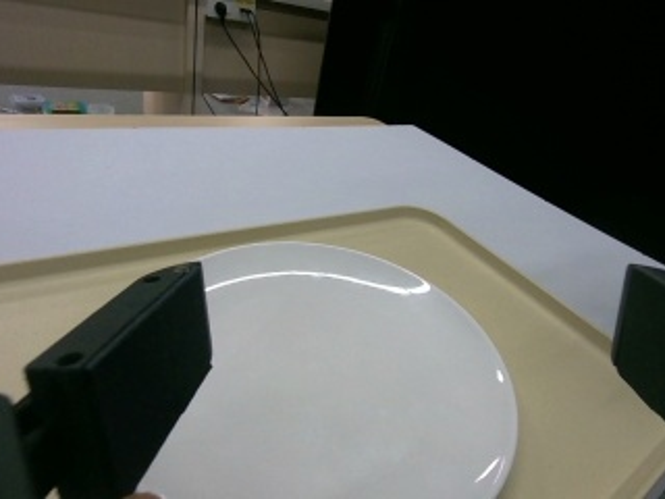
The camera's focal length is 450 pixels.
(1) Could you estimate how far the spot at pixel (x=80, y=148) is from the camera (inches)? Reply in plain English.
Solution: The camera sees the spot at pixel (x=80, y=148) at a depth of 16.3 in.
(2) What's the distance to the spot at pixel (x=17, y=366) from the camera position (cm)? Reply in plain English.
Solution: The depth of the spot at pixel (x=17, y=366) is 21.9 cm.
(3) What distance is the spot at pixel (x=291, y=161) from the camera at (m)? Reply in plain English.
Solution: The spot at pixel (x=291, y=161) is at a depth of 0.490 m.
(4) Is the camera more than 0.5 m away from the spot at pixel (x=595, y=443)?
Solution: no
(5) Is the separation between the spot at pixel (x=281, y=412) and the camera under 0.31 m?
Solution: yes
